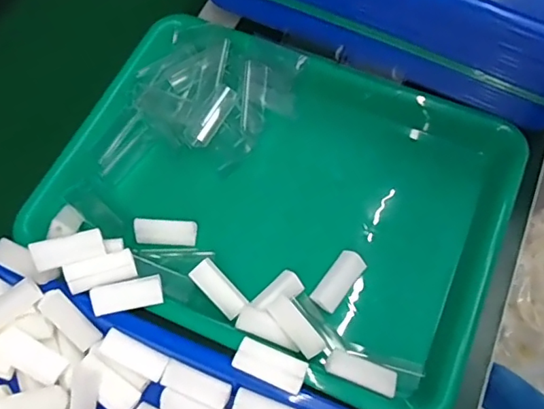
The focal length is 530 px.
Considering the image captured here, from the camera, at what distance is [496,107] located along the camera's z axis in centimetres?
41.8

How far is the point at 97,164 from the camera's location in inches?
17.09

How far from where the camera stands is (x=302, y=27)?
17.83 inches

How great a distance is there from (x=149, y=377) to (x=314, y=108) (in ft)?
0.820

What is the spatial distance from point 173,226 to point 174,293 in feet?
0.173

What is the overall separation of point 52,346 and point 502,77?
0.373 m

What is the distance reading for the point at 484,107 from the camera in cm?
42.2

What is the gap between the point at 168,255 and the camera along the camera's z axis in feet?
1.280

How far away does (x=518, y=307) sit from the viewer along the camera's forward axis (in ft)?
2.606

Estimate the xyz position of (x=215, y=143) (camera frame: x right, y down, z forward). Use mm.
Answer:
(-46, -49, 432)

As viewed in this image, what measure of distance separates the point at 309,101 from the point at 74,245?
22.1cm

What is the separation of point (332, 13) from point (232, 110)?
110 mm

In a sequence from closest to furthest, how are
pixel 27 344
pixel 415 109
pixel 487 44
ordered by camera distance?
pixel 27 344
pixel 487 44
pixel 415 109

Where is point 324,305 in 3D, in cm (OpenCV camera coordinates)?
(3.7, 7.3, 37.7)

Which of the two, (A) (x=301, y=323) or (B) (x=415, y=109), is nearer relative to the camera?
(A) (x=301, y=323)

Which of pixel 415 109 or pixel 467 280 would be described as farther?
pixel 415 109

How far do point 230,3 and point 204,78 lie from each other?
0.081 meters

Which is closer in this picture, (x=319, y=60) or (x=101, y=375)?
(x=101, y=375)

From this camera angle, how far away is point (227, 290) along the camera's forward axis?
1.223 ft

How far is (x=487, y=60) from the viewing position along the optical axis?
1.279ft

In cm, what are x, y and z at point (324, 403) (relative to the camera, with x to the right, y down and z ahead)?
(3.3, 12.6, 33.0)

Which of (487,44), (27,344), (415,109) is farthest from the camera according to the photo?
(415,109)

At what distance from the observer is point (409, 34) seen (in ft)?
1.315
